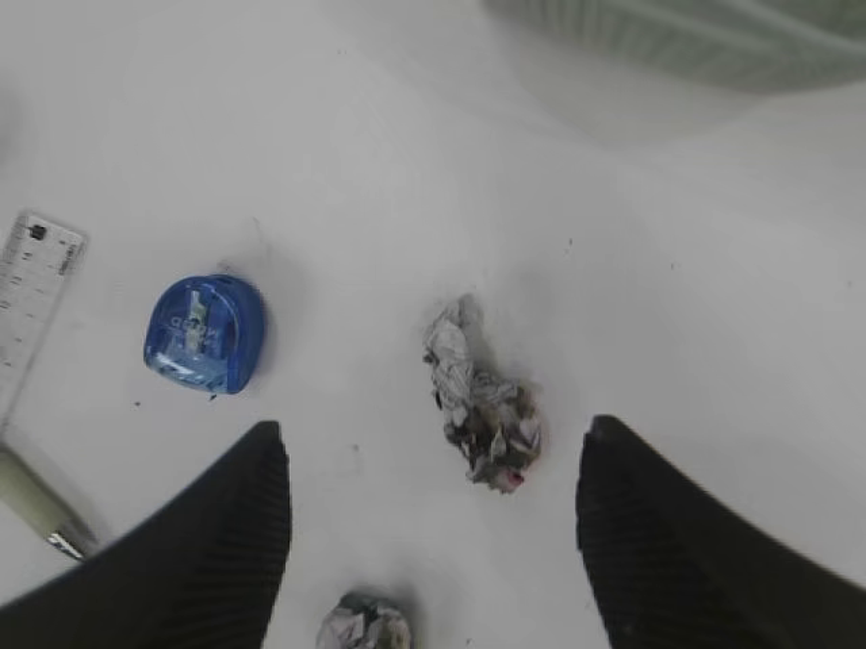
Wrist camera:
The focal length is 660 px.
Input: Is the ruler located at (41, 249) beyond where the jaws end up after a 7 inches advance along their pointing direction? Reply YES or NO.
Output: NO
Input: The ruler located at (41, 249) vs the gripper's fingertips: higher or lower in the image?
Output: higher
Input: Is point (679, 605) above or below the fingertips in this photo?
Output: below
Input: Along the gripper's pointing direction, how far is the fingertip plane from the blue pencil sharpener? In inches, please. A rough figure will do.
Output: 4
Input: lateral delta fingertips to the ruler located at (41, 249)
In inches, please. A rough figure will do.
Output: 6 to the left
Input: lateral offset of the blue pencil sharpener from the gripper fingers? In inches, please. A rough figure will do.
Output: 3 to the left
